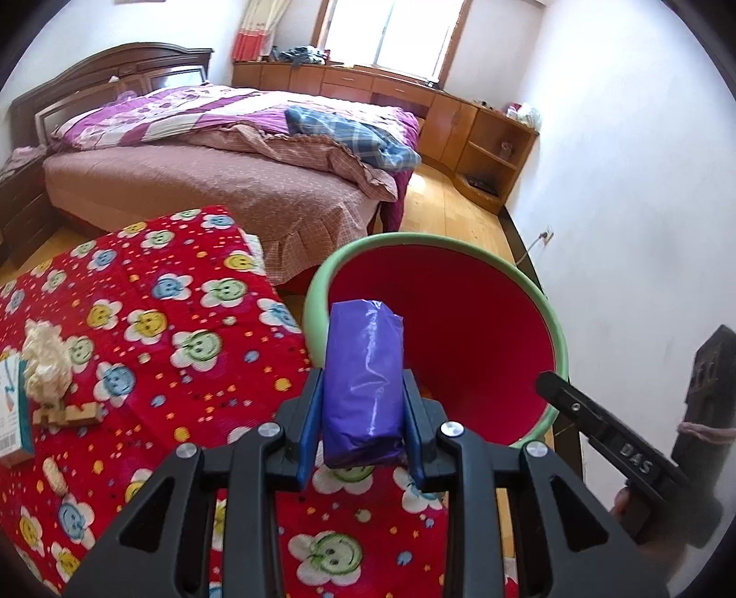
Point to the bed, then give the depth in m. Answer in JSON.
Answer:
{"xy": [207, 183], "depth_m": 0.592}

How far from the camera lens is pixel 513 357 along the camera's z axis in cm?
28.5

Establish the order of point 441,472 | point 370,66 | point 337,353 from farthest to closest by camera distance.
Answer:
point 370,66
point 337,353
point 441,472

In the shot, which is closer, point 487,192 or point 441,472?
point 441,472

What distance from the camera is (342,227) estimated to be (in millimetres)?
605

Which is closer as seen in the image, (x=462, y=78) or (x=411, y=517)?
(x=411, y=517)

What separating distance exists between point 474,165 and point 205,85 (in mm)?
2544

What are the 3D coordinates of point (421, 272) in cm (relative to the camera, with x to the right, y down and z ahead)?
(6.5, -3.6, 32.2)

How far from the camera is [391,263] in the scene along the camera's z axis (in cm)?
30.3

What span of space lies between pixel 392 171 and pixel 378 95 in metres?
2.328

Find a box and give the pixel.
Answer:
(14,414)

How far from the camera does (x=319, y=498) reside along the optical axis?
12.6 centimetres

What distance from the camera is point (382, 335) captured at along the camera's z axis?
114 mm

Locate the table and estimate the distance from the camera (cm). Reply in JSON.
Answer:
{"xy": [152, 294], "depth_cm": 19.2}

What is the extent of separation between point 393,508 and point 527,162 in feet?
7.470

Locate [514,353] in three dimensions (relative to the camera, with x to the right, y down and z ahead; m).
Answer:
(0.168, 0.056, 0.284)

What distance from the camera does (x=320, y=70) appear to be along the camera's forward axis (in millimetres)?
2128

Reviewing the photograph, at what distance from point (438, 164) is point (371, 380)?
2.858 meters

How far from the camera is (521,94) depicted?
6.110 ft

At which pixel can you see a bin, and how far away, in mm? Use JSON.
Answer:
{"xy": [559, 344], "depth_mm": 226}

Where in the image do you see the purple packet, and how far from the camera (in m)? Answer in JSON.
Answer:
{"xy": [364, 382], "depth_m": 0.098}

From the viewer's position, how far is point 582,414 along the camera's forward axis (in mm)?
119
